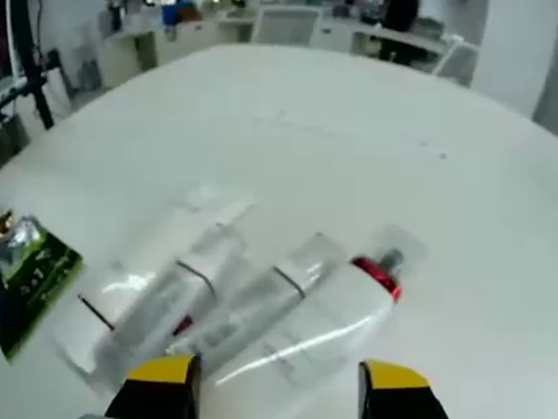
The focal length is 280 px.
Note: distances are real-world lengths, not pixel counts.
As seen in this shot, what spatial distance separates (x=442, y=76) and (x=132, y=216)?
5.908 feet

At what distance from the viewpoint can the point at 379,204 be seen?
247mm

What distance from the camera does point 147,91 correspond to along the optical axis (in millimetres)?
516

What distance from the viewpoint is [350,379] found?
5.39 inches

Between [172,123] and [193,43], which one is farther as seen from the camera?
[193,43]

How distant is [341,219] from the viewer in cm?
23.3

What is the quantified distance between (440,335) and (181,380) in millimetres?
167

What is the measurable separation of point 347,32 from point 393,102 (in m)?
1.835

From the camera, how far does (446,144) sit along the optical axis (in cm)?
35.3

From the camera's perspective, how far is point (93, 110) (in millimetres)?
466

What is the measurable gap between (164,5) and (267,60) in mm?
2533

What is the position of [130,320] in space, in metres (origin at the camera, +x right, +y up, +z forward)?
(-0.085, -0.062, 0.134)

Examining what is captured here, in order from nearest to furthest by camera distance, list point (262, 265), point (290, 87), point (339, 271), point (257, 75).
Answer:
point (339, 271), point (262, 265), point (290, 87), point (257, 75)

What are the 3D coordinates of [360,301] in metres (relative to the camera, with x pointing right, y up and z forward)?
(0.043, -0.048, 0.135)

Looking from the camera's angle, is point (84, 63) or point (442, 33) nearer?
point (442, 33)

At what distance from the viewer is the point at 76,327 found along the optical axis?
0.401ft

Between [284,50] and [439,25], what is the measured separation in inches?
125.30

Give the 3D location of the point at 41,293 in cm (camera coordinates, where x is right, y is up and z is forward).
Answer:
(-20.1, -6.7, 16.2)

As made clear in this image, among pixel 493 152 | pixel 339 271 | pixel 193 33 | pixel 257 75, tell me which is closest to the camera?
pixel 339 271

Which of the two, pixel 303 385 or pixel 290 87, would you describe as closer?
pixel 303 385

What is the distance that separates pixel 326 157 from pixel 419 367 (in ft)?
0.751

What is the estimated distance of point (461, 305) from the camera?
0.555ft

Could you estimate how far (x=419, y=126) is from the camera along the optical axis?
38.8 cm
